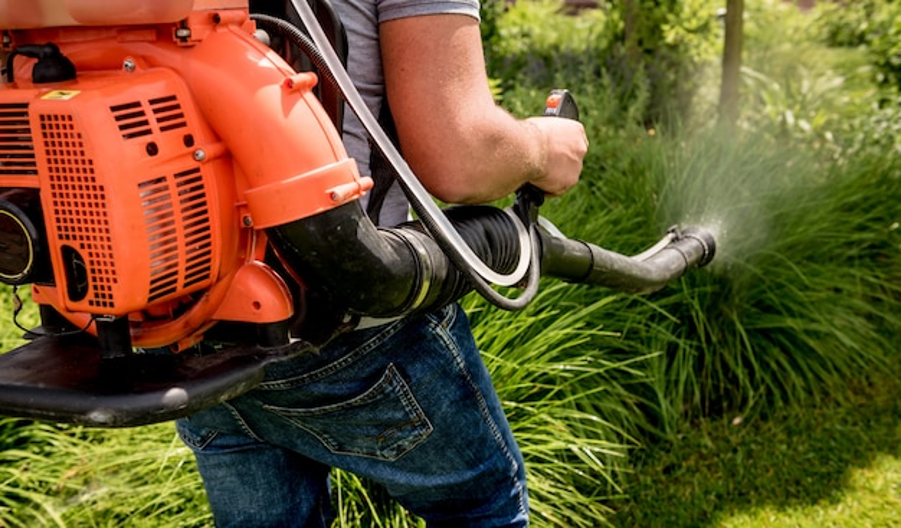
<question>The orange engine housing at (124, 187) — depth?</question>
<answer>about 146 cm</answer>
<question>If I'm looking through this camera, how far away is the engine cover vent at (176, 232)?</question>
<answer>about 151 cm</answer>
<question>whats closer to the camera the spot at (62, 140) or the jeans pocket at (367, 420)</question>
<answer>the spot at (62, 140)</answer>
